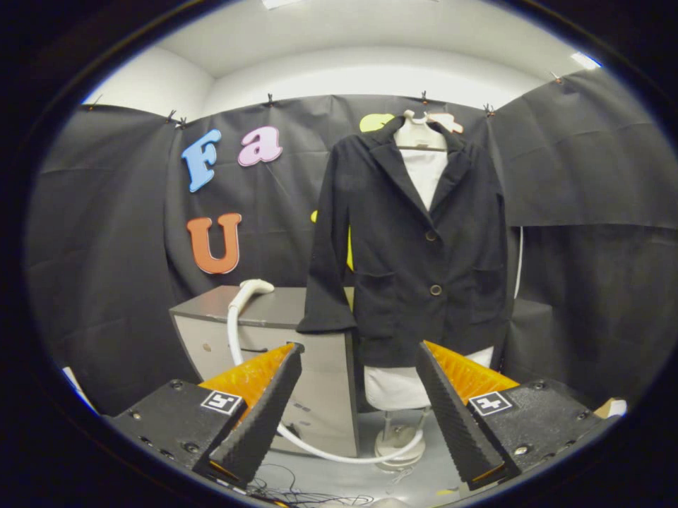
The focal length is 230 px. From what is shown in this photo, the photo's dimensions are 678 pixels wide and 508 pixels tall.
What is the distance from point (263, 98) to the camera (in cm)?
52.0

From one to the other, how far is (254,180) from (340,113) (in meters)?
0.32

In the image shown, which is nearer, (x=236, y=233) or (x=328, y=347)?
(x=328, y=347)

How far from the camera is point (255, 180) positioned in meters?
0.55

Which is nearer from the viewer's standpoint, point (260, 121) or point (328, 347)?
point (328, 347)

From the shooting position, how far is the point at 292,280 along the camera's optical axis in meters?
0.56

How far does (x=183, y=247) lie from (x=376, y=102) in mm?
763

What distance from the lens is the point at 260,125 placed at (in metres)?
0.54

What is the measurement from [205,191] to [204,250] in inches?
7.76

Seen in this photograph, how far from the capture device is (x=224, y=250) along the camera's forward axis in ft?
1.86

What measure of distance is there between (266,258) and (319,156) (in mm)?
325

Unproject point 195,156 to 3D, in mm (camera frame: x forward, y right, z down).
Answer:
(550, -470, -354)

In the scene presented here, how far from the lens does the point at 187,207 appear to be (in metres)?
0.57

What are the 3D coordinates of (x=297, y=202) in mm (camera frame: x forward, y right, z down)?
(543, -104, -146)

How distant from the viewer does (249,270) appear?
0.56m

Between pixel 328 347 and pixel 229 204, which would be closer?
pixel 328 347

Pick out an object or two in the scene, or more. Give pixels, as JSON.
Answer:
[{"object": "white mannequin torso", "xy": [423, 169]}, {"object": "grey cabinet", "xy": [273, 310]}, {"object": "dark two-button jacket", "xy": [411, 247]}, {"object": "stand", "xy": [399, 444]}]

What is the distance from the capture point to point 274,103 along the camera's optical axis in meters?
0.52
